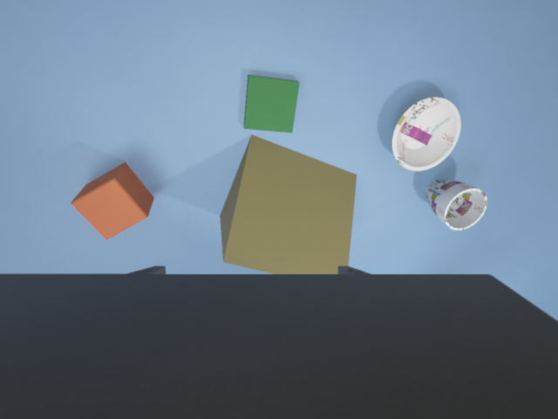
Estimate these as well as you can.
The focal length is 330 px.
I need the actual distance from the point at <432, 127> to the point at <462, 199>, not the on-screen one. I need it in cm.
Approx. 10.5 cm
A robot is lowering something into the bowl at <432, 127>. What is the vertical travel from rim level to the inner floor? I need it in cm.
Approx. 1.8 cm
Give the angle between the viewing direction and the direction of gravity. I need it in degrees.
Approx. 29°
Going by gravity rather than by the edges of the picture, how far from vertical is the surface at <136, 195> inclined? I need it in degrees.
Approx. 1°
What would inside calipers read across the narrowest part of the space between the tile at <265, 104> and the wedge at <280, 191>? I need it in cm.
Approx. 0.7 cm
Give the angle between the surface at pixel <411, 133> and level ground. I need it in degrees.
Approx. 0°
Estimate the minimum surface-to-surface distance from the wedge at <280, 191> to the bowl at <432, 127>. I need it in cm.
Approx. 4.9 cm
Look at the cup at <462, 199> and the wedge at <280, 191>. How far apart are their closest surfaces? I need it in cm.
Approx. 9.9 cm
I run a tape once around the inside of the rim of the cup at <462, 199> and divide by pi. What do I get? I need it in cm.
Approx. 5.0 cm
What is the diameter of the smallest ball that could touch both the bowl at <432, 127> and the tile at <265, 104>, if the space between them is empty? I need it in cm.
Approx. 11.0 cm
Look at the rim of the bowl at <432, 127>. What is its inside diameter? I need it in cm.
Approx. 7.3 cm
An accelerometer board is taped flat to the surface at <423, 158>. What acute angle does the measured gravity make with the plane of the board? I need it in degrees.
Approx. 42°
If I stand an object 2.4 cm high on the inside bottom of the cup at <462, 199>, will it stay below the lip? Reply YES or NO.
YES
